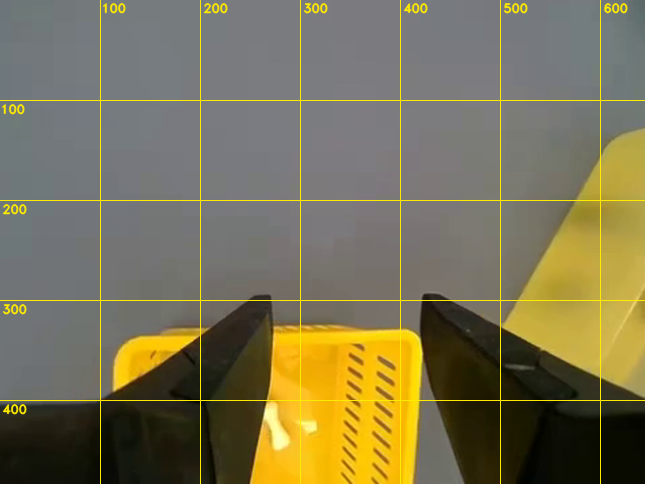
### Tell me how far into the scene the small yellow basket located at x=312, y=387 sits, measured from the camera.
22.3 cm or so.

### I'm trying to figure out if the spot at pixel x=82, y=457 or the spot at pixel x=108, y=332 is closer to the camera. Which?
The spot at pixel x=82, y=457 is in front.

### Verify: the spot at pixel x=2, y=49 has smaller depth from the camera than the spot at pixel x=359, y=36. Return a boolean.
true

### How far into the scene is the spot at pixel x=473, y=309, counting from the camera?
I'd say 24.6 cm.

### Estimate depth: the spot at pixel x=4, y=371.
Approximately 18.3 cm.

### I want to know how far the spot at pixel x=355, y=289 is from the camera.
Maybe 22.5 cm.

